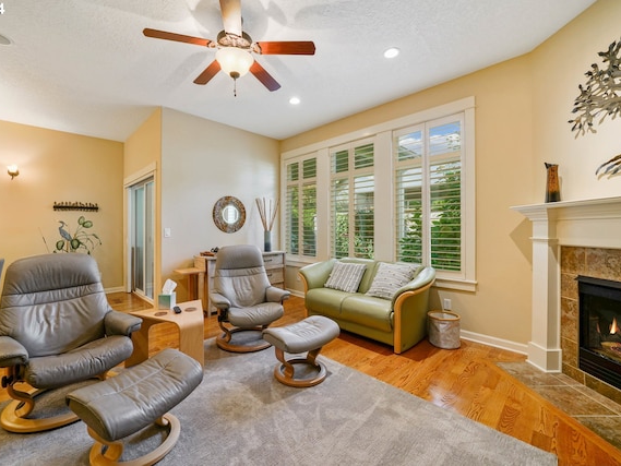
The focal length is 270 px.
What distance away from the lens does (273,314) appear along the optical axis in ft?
9.69

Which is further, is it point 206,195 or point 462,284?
point 206,195

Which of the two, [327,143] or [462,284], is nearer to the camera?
[462,284]

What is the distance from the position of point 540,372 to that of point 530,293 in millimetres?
735

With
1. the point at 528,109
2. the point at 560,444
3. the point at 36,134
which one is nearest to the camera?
the point at 560,444

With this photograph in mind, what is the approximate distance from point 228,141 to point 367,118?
2.32 meters

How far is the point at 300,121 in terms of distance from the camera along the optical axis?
455cm

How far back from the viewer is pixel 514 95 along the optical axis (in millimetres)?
2876

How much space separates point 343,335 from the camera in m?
3.35

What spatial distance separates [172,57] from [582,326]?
177 inches

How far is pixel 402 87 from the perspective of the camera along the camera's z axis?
3.45 m

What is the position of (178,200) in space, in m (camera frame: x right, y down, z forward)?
(-1.98, -0.49, 4.05)

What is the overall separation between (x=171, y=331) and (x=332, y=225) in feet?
9.13

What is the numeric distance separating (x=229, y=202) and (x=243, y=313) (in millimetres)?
2367

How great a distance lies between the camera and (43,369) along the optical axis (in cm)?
167

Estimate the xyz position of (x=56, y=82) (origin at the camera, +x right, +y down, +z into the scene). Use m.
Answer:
(-3.02, -1.79, 3.18)

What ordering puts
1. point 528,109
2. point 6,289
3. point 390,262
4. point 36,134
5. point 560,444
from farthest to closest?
1. point 36,134
2. point 390,262
3. point 528,109
4. point 6,289
5. point 560,444

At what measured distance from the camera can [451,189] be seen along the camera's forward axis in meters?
3.29

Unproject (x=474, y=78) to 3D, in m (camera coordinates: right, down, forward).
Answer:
(1.84, -1.74, 3.12)

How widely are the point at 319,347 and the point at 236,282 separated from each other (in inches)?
56.3

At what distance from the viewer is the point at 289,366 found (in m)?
2.35

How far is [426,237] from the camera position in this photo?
3.47 m

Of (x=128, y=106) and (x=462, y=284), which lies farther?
(x=128, y=106)
